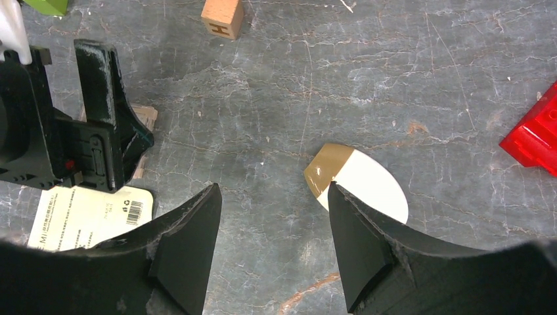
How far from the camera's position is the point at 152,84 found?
0.287 metres

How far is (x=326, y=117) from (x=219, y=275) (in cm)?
18.2

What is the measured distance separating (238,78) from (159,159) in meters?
0.112

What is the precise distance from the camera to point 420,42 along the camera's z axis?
0.283 meters

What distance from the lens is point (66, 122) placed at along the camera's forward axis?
182 mm

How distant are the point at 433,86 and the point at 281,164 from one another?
0.553 ft

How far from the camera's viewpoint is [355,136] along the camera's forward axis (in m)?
0.274

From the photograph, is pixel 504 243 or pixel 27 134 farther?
pixel 504 243

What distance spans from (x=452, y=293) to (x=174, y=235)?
69 mm

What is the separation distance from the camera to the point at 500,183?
0.869ft

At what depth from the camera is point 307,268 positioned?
262 millimetres

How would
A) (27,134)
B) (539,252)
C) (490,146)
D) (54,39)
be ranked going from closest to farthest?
1. (539,252)
2. (27,134)
3. (490,146)
4. (54,39)

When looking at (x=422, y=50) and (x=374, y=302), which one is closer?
(x=374, y=302)

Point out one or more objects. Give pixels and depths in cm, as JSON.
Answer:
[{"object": "red brick", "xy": [533, 138], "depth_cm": 25.5}, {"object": "wooden cube", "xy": [222, 16], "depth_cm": 26.1}]

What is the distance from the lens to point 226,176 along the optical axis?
274mm

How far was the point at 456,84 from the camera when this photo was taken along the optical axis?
27.7cm

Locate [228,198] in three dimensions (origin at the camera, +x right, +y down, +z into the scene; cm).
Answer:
(-4.7, 3.8, 27.1)

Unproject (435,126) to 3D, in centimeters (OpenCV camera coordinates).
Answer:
(15.3, -3.0, 27.3)
